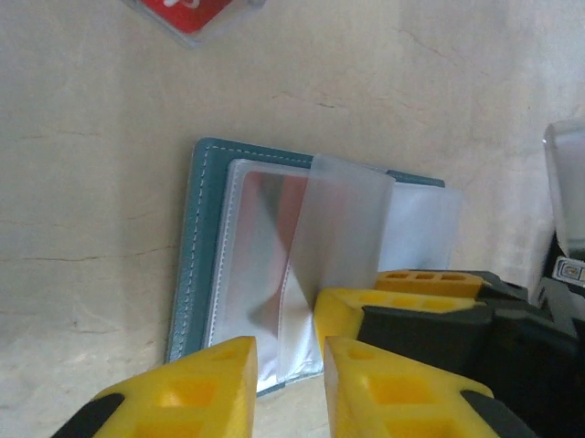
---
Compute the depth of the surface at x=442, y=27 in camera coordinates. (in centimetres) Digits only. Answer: 18.7
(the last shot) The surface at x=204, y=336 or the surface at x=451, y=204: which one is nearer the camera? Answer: surface at x=204, y=336
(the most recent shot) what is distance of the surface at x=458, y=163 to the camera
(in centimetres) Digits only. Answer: 23.0
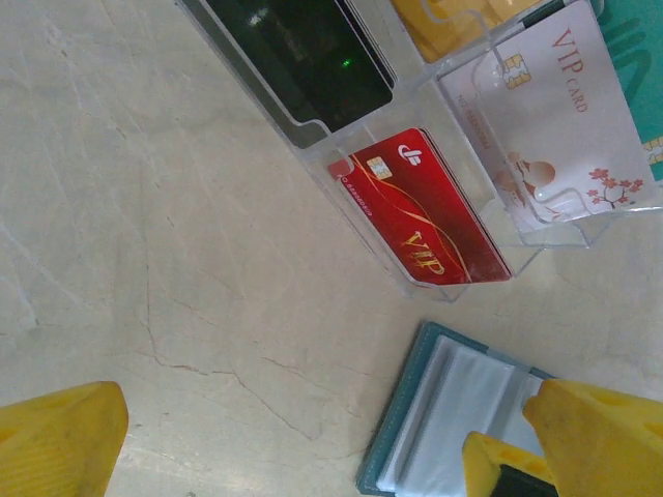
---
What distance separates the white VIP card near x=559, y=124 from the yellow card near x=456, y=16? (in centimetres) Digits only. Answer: 5.8
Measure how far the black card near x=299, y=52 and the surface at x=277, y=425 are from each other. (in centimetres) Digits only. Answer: 17.1
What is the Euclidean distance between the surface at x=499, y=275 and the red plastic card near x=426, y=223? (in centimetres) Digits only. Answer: 4.3
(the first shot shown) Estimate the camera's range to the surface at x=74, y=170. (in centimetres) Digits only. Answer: 9.4
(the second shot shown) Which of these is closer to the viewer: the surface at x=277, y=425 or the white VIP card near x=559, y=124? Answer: white VIP card near x=559, y=124
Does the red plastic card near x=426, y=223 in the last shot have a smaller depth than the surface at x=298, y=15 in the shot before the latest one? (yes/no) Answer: no
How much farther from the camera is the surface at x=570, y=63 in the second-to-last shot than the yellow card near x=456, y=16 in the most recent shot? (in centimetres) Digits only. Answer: 18.3
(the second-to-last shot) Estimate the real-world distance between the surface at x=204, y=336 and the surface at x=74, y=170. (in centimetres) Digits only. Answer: 6.6
